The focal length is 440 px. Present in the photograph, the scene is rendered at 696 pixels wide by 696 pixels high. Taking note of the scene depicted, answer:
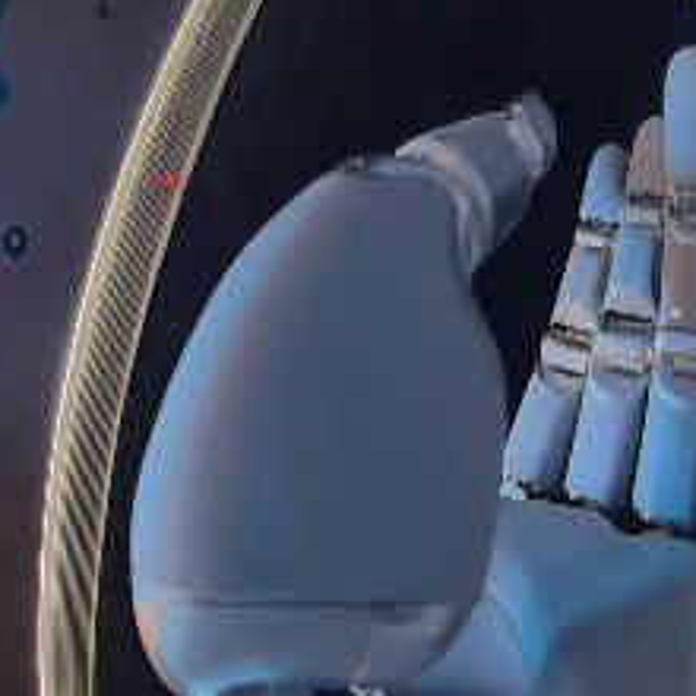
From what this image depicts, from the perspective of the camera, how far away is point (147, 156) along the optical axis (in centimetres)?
122.7

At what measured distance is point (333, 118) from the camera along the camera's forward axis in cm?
101.3

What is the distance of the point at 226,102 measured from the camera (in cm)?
133.9

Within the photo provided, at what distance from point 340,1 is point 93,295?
3.217ft

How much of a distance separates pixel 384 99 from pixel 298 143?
0.848ft

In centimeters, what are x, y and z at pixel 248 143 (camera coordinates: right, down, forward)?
(-30.6, -45.6, 120.1)

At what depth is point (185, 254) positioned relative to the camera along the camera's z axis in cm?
126.8

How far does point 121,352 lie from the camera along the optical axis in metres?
1.210

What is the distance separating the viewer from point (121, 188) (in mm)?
1192

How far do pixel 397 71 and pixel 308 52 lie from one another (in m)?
0.363

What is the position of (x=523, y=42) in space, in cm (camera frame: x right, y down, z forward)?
(33.4, -49.1, 71.8)

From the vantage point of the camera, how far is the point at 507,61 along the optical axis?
736 millimetres

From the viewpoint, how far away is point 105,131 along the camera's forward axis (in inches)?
45.16

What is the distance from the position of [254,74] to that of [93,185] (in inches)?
22.27

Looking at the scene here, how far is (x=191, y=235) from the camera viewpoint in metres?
1.268

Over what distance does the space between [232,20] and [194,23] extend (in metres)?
0.143

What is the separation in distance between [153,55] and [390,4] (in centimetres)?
78.8

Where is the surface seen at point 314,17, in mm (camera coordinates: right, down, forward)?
(-142, -786, 1167)
